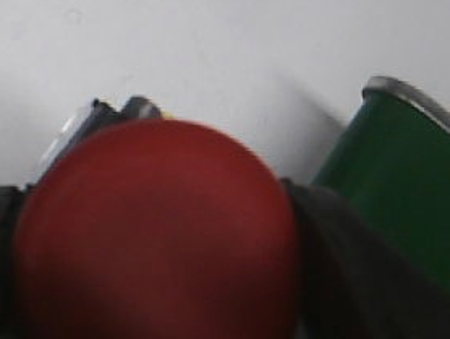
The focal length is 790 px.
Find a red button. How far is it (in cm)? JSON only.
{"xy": [157, 253], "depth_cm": 10.2}
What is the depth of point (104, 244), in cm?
10.2
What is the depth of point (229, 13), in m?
0.296
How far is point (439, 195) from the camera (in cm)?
22.6
